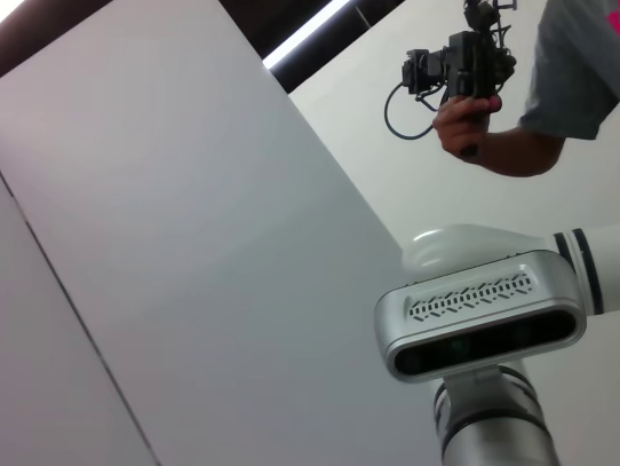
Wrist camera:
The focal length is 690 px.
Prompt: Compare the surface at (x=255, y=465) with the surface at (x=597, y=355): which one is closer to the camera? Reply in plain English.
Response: Comparing the surface at (x=255, y=465) and the surface at (x=597, y=355), the smaller distance from the camera belongs to the surface at (x=255, y=465).

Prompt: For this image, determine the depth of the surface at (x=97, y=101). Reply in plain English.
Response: The surface at (x=97, y=101) appears at a camera distance of 102.1 cm.

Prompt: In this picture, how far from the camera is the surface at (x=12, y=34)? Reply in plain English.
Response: As far as I can tell, the surface at (x=12, y=34) is 316.8 cm from the camera.

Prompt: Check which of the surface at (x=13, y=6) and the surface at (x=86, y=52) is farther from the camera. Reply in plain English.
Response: From the camera's viewpoint, the farther of the surface at (x=13, y=6) and the surface at (x=86, y=52) is the surface at (x=13, y=6).

